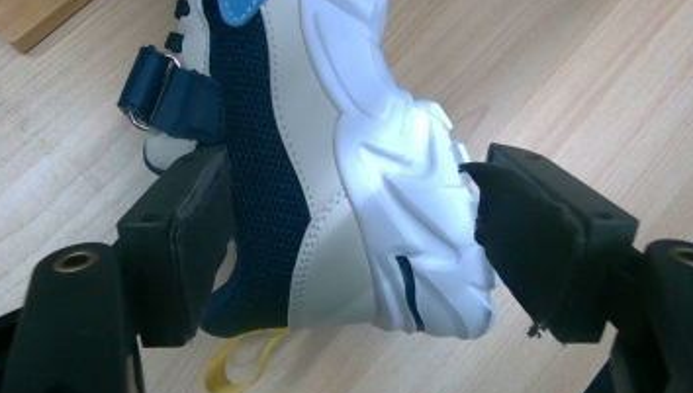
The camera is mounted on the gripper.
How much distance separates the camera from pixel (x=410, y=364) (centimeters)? 20.0 centimeters
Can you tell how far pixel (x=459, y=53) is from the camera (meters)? 0.225 meters
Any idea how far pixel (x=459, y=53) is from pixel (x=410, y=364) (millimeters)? 158 millimeters
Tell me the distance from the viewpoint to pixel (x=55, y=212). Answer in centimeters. 19.0 centimeters
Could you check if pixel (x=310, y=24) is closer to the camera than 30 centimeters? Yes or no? Yes
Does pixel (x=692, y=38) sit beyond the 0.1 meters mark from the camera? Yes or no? Yes
